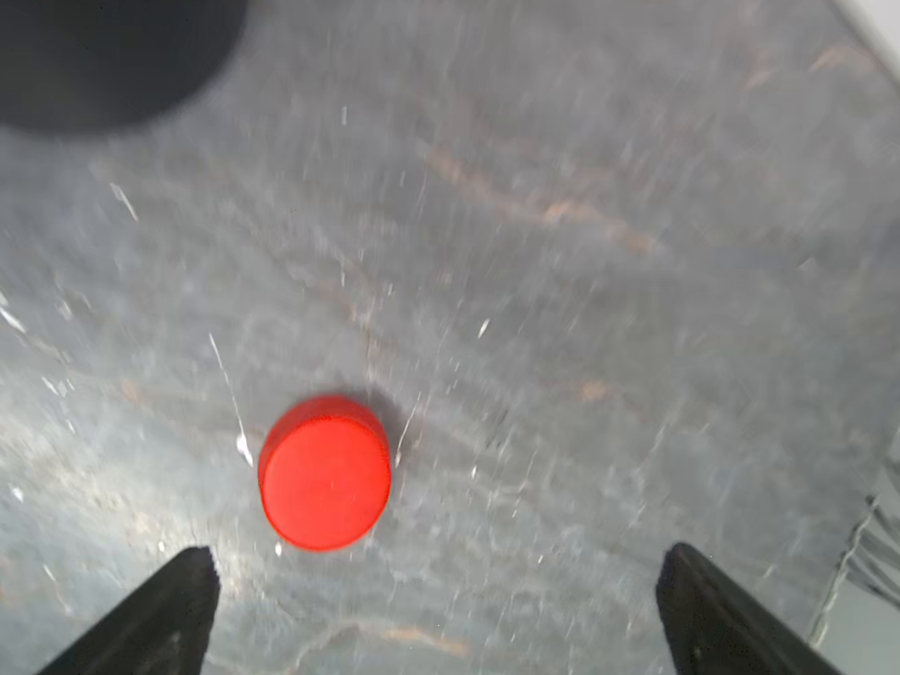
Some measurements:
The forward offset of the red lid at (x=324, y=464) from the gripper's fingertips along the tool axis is 11 centimeters.
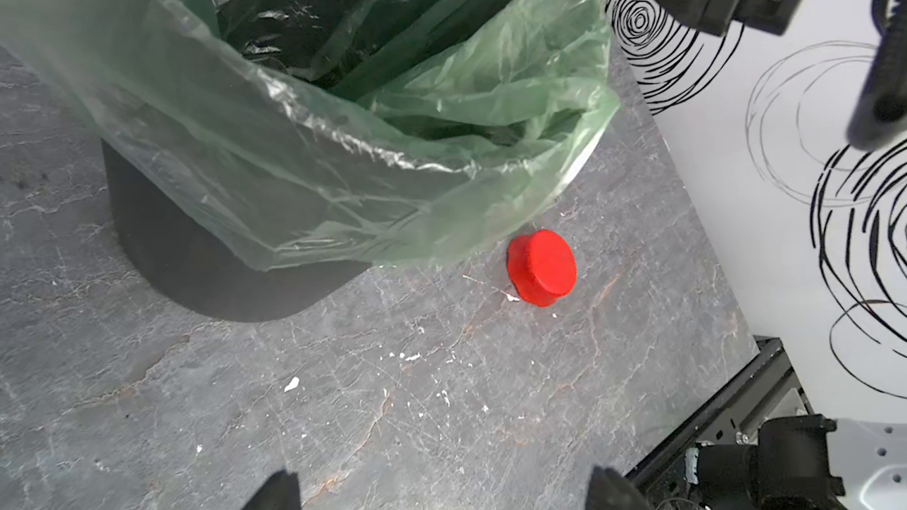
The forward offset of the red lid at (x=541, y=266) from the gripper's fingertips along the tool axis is 33 centimeters.
